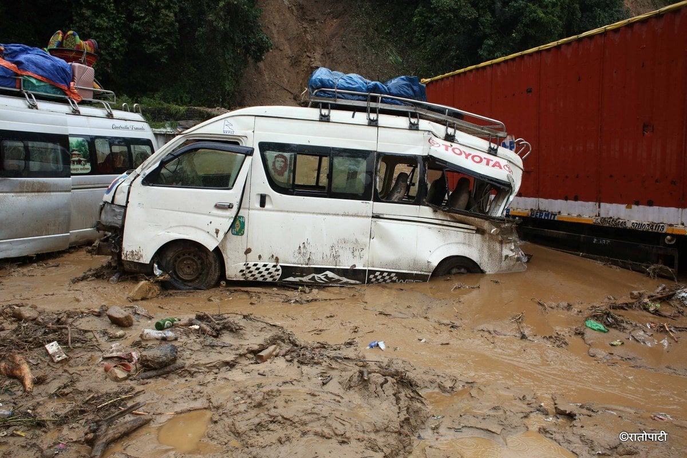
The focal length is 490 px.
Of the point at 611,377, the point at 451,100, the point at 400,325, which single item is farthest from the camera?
the point at 451,100

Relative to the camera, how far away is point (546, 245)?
30.3 ft

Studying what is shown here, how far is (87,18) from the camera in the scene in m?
16.6

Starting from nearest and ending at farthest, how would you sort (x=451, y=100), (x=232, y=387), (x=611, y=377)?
(x=232, y=387) < (x=611, y=377) < (x=451, y=100)

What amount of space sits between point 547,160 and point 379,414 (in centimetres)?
699

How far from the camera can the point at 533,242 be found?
9.55 metres

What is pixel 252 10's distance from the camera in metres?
17.9

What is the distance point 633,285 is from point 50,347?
6920mm

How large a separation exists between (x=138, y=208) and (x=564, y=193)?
681 centimetres

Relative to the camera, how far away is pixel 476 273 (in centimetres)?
659

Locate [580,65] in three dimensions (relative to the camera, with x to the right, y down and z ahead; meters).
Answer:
(3.96, -2.73, 8.19)

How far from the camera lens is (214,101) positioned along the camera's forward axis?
1905cm

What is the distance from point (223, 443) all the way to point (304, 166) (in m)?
3.71

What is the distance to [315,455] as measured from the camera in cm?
292

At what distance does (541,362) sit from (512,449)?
1.59m

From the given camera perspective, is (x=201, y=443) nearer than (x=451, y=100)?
Yes

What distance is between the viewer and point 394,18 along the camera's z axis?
80.0ft

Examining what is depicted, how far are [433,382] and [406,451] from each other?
0.97m

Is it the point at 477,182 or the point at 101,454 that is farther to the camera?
the point at 477,182

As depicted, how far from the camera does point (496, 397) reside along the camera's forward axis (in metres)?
3.84

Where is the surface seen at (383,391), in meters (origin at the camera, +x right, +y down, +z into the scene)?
(0.30, 1.22, 3.67)

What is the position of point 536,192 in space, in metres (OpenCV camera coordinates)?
(3.60, -0.69, 9.18)
